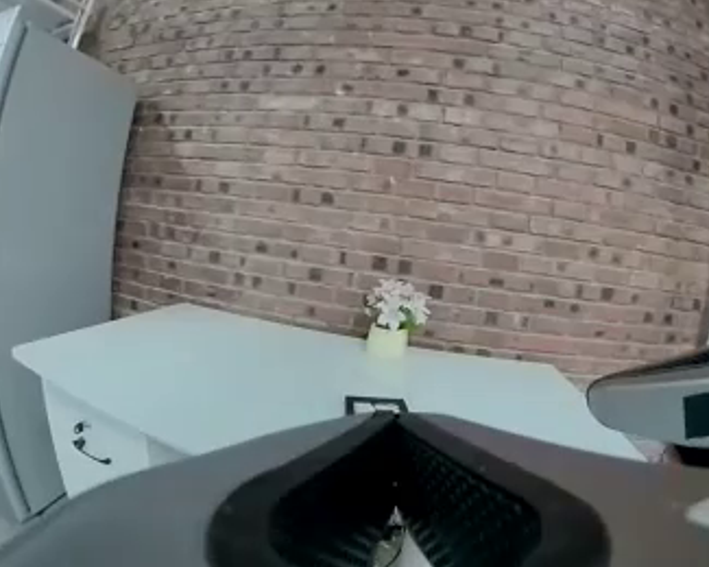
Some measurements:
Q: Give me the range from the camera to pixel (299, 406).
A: Roughly 56.0 centimeters.
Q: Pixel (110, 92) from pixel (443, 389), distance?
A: That's roughly 132.0 centimeters.
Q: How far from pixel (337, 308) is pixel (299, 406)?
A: That's roughly 45.8 centimeters.
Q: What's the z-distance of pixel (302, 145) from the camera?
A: I'd say 95.0 centimeters.
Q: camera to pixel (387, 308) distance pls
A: I'd estimate 78.8 centimeters.
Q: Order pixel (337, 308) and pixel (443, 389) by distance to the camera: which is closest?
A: Pixel (443, 389) is nearer the lens.
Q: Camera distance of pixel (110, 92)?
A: Looks like 85.9 centimeters.
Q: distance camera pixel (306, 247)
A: Approximately 98.8 centimeters.
